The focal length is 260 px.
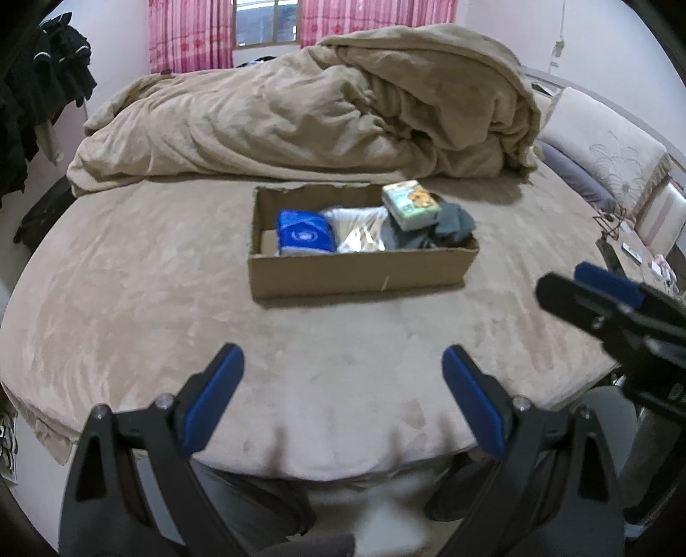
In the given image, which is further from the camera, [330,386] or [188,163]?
[188,163]

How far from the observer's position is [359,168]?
47.1 centimetres

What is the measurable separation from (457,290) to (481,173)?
42.4cm

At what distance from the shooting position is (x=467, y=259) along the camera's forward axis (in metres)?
0.280

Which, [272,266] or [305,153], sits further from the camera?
[305,153]

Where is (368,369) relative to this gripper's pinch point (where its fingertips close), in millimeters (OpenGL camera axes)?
(27, -54, -111)

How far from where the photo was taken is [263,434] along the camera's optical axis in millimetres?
193

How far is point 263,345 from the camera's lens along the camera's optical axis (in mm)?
242

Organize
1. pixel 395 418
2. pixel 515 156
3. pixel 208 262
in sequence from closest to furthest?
pixel 395 418, pixel 208 262, pixel 515 156

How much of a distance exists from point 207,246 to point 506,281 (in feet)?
1.392

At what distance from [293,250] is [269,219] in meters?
0.111

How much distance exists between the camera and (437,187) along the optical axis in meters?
0.498

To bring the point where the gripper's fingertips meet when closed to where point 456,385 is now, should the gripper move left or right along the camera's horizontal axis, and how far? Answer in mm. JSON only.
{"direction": "right", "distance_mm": 48}

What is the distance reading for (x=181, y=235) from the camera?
33.9cm

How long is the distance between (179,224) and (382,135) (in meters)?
0.399

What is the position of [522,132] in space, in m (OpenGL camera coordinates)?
(0.431, 0.344, -0.444)

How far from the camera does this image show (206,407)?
0.246ft

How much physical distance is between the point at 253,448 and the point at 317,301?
0.164 meters

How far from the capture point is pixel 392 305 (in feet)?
0.951

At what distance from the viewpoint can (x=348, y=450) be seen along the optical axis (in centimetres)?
19.7

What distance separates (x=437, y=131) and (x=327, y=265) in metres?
0.399

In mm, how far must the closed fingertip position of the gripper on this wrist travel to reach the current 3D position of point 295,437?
129

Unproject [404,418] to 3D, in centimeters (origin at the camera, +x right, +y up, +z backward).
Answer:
(5.9, -13.2, -21.7)

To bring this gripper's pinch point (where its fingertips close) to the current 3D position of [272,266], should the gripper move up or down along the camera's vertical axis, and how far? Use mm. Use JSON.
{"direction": "up", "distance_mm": 45}

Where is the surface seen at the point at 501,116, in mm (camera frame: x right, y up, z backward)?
(308, 309, -364)

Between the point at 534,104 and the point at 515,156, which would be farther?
the point at 515,156

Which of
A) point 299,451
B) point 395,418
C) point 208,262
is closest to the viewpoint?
point 299,451
